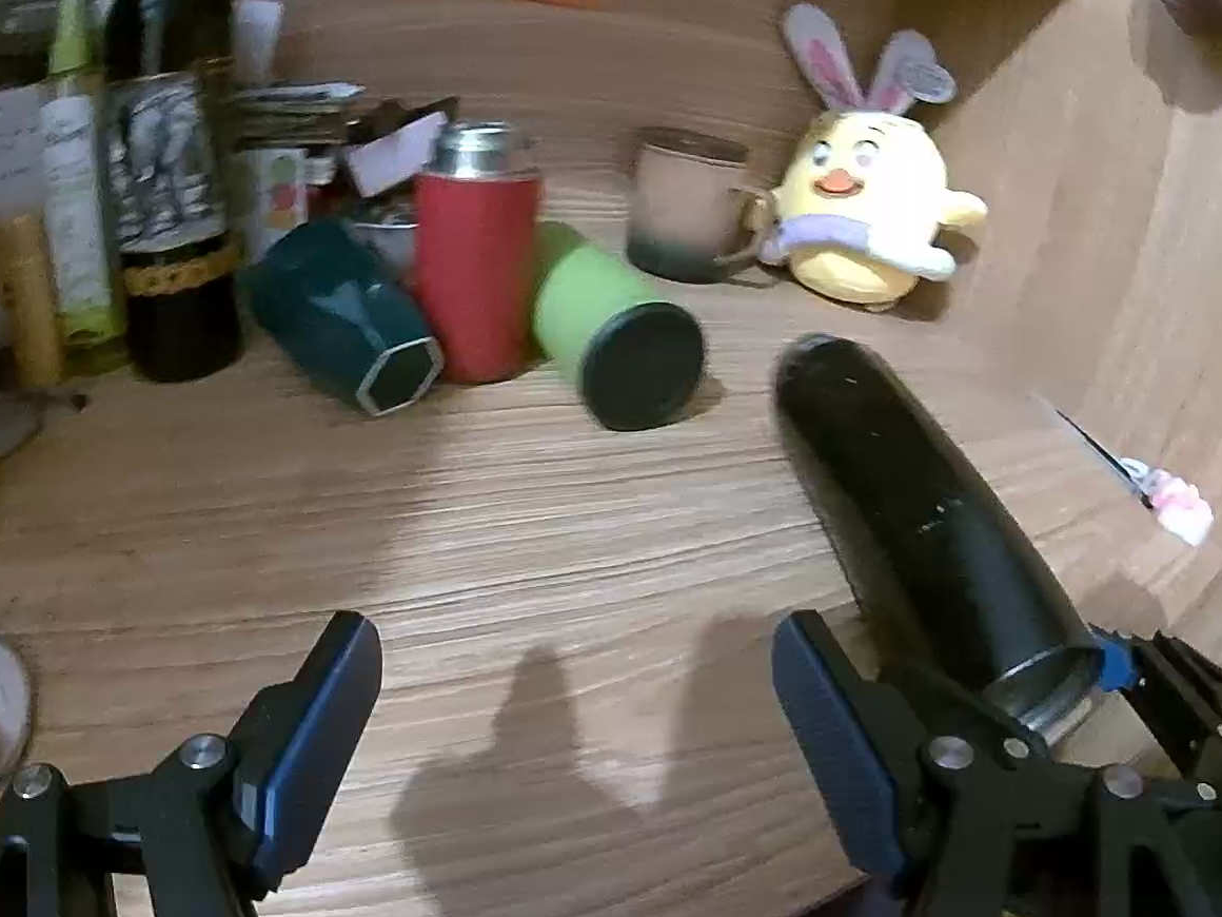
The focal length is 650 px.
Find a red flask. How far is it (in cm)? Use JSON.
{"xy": [475, 197], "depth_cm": 27.0}
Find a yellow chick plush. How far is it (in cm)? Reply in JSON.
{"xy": [862, 202], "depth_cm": 45.2}
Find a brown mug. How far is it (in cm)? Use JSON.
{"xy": [697, 221], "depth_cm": 46.8}
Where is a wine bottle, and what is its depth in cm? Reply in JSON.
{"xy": [171, 17], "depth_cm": 20.0}
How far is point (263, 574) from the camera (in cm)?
20.3
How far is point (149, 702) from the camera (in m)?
0.151
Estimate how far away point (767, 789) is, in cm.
16.0
